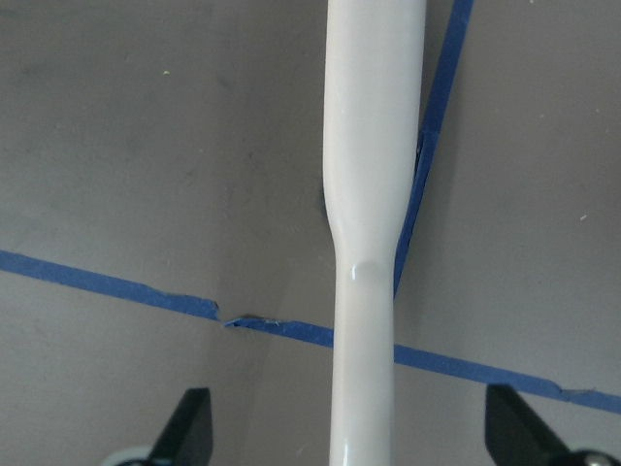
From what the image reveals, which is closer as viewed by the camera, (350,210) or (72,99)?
(350,210)

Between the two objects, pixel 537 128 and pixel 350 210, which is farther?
pixel 537 128

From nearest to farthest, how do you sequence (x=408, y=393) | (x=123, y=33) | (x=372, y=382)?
1. (x=372, y=382)
2. (x=123, y=33)
3. (x=408, y=393)

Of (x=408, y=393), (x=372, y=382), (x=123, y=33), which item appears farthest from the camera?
(x=408, y=393)

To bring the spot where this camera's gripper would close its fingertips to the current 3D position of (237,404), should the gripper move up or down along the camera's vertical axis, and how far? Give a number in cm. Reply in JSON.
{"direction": "down", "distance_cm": 3.2}

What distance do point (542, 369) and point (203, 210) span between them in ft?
0.658

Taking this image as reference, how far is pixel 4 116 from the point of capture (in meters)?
0.220

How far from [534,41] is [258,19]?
14.0 centimetres

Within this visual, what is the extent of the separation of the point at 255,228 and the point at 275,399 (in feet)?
0.300

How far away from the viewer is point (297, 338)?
9.32 inches

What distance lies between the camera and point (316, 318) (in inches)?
9.30

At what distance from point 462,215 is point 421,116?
55 millimetres

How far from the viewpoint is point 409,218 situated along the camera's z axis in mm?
233

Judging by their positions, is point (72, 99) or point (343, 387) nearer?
point (343, 387)

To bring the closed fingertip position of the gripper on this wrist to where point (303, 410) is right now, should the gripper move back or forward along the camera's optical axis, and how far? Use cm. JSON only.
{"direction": "forward", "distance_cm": 8.0}

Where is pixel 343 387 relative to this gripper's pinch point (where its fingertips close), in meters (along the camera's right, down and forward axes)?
(0.000, 0.001, 0.011)

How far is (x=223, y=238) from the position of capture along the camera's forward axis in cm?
23.0

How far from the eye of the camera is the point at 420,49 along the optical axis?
0.181m

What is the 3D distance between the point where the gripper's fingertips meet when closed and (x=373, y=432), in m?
0.020

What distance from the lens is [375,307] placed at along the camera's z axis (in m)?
0.177

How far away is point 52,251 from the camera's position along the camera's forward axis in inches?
8.93

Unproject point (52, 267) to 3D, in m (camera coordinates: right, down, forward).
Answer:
(-0.131, 0.017, 0.227)

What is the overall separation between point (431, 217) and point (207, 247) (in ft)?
0.382

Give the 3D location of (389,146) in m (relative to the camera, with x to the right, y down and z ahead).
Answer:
(0.031, -0.035, 0.177)

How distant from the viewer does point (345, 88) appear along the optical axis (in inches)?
6.92

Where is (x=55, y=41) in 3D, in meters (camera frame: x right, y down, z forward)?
(-0.125, -0.094, 0.218)

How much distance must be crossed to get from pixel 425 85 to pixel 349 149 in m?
0.078
